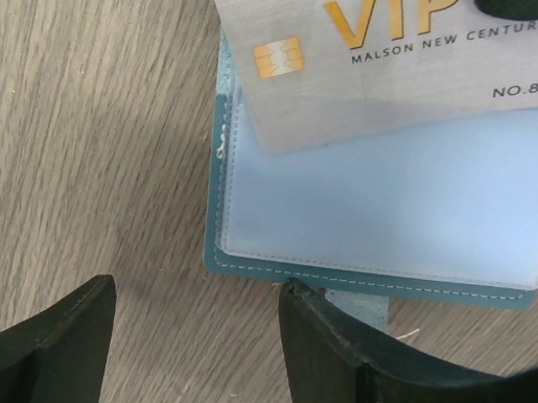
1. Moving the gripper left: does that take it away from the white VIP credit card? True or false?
true
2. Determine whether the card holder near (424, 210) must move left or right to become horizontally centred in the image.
left
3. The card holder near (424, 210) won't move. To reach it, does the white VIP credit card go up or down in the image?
down
